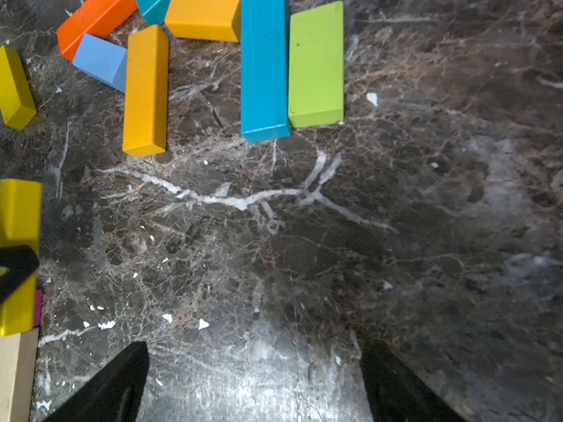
how far to strafe and how far to raise or lower to aim at the green block at (315, 44)
a. 3.5 cm to the left and 10.9 cm up b. 3.5 cm to the right and 10.9 cm up c. 3.5 cm to the left and 10.9 cm down d. 3.5 cm to the right and 10.9 cm down
b.

From the tips of the fingers, how far forward along the approach axis is the green block at (315, 44)?
a. 18.0 cm b. 9.9 cm
b.

